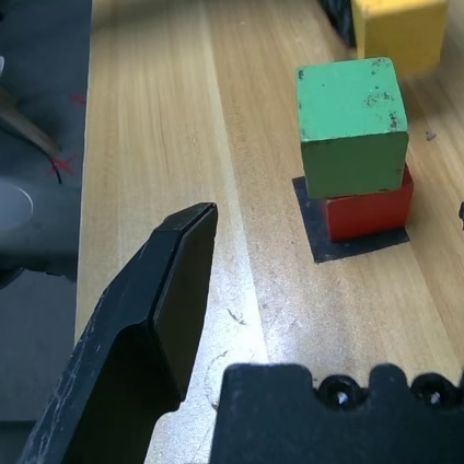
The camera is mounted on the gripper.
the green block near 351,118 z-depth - 15.9 cm.
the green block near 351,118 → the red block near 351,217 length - 5.6 cm.
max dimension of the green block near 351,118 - 5.4 cm.
